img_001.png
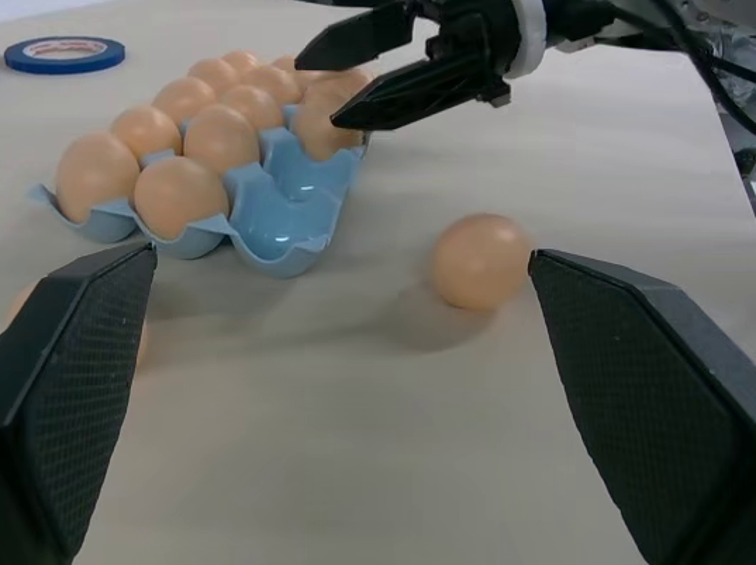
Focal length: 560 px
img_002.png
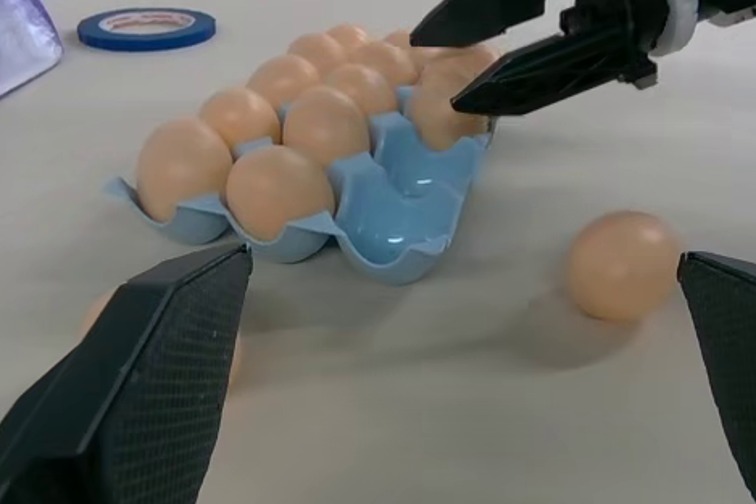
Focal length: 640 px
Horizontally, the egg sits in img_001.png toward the left.
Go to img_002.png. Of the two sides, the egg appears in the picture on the left.
